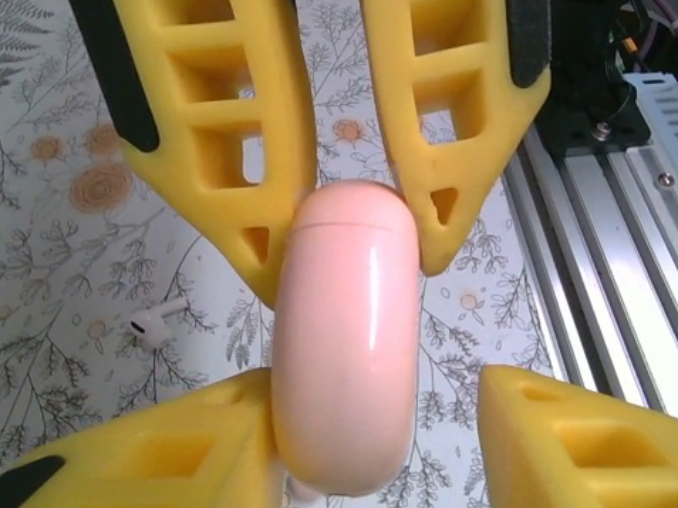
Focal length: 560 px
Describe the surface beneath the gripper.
a white surface with a floral print
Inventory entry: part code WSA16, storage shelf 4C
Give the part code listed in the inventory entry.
The part code is WSA16.
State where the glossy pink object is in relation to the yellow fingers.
The glossy pink object is between the yellow fingers.
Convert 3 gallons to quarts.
12 quarts
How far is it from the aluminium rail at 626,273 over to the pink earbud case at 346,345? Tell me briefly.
Around 29.2 cm, point to point.
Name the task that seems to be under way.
gripping a rounded pink object
